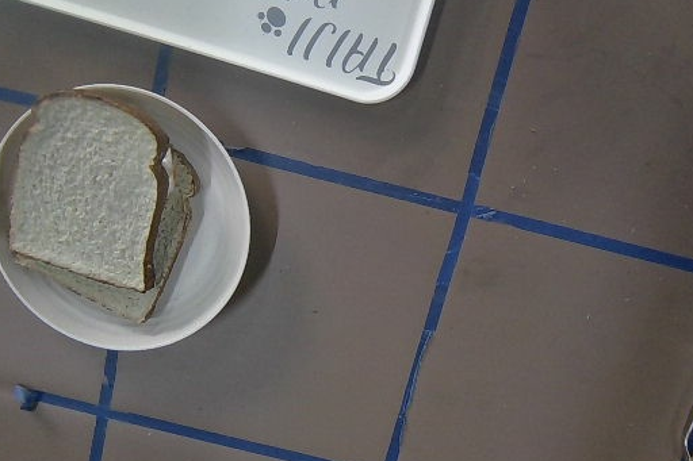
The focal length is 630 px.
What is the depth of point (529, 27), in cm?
45.0
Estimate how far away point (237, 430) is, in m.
0.526
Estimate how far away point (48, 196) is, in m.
0.446
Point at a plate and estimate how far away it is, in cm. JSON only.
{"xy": [210, 262], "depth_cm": 48.9}
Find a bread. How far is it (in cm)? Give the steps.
Pixel: (90, 181)
Endpoints: (78, 275), (102, 98)
Size in the image = sqrt((102 - 78)^2 + (275 - 98)^2) = 179 px
Physical size ≈ 13.1 cm
Distance = focal length * physical size / size in the image = 630 * 13.1 / 179 = 46.1 cm
